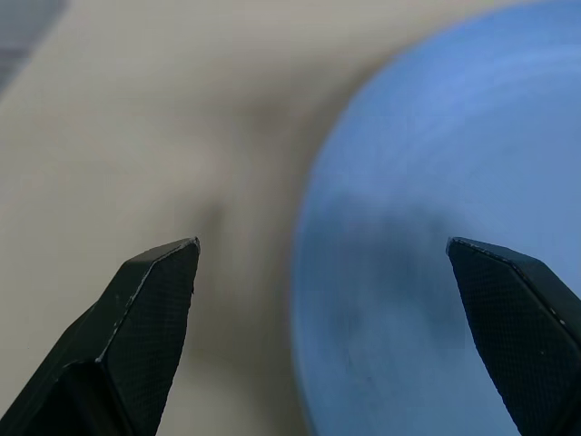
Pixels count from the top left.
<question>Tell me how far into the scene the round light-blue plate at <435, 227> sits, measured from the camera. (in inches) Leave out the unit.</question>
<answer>4.5</answer>
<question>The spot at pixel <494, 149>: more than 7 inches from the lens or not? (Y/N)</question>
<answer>N</answer>
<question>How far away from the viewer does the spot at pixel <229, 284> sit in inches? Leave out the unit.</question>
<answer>4.5</answer>
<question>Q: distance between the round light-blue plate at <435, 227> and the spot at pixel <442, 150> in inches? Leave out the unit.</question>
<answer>1.1</answer>
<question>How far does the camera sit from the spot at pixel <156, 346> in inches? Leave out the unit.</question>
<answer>2.9</answer>
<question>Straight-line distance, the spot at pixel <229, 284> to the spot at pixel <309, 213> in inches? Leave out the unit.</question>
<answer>1.4</answer>
